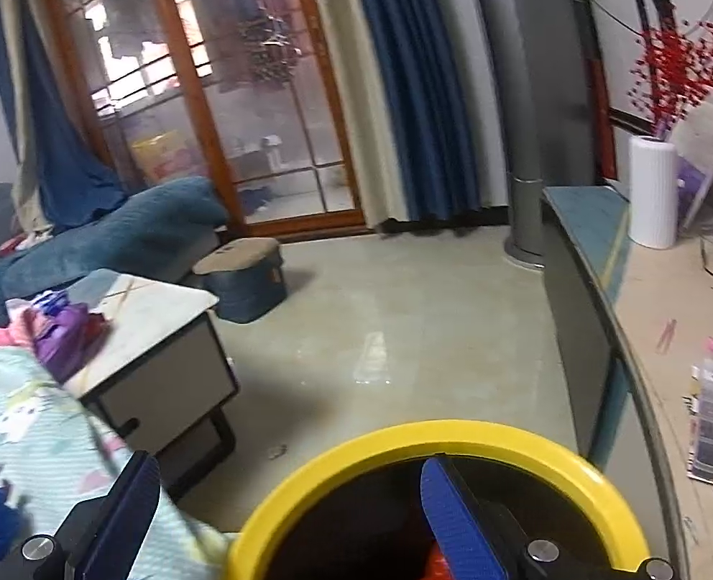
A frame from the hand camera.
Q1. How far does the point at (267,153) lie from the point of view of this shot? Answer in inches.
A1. The depth of the point at (267,153) is 92.6 in.

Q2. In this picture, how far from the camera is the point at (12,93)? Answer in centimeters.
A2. The z-distance from the camera to the point at (12,93) is 190.6 cm.

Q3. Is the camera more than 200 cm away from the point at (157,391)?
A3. No.

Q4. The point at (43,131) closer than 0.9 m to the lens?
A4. No.

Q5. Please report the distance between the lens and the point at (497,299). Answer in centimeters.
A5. The distance between the lens and the point at (497,299) is 147.1 cm.

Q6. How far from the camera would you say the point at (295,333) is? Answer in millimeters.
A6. From where the picture was taken, the point at (295,333) is about 1501 mm away.

